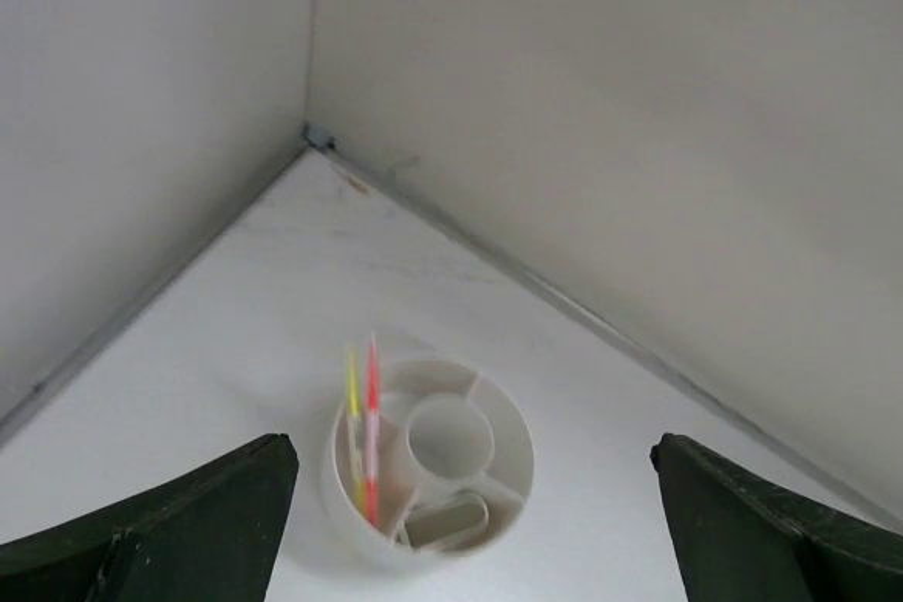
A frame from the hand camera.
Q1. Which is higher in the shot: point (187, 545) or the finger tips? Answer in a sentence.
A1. The finger tips are higher in the shot.

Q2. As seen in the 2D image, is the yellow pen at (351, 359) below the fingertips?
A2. No.

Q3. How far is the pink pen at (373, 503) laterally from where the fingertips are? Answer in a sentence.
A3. The left/right gap between the gripper fingers and the pink pen at (373, 503) measures 81 mm to the left.

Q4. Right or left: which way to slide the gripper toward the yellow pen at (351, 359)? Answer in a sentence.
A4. The yellow pen at (351, 359) lies to the gripper's left.

